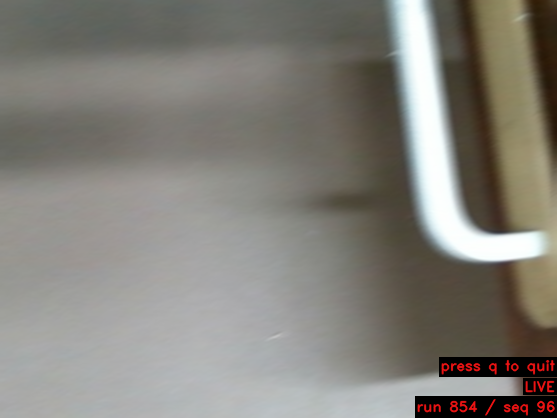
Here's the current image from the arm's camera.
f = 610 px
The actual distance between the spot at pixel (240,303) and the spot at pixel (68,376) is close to 8.9 centimeters.
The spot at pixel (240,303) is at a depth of 31.0 centimeters.
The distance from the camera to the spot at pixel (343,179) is 32.4 centimeters.
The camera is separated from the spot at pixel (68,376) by 29.6 centimeters.
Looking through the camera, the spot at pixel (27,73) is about 31.2 centimeters away.
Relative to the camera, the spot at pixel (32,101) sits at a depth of 31.1 centimeters.
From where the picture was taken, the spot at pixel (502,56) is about 16.6 centimeters away.
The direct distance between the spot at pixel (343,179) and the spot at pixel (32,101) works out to 16.4 centimeters.
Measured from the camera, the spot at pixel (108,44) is 31.9 centimeters away.
